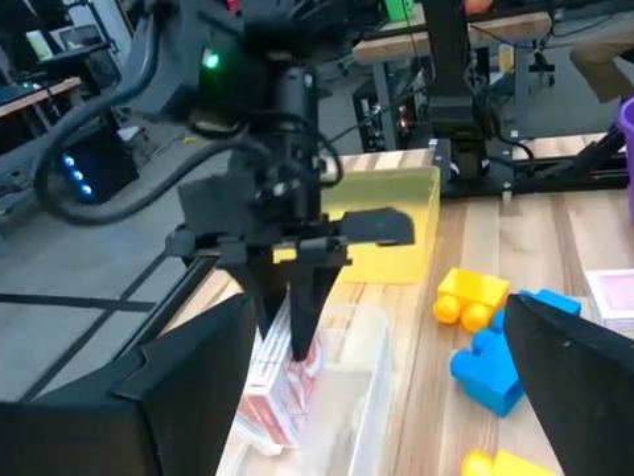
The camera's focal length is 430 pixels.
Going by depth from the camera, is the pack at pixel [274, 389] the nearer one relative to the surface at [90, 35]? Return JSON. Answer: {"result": true}
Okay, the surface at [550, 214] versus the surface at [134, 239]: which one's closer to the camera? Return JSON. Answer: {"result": "surface at [550, 214]"}
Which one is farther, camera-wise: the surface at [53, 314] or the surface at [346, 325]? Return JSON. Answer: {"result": "surface at [53, 314]"}
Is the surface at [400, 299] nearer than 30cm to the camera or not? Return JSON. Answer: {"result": false}
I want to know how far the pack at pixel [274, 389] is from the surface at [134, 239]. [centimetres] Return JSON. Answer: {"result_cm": 281.9}
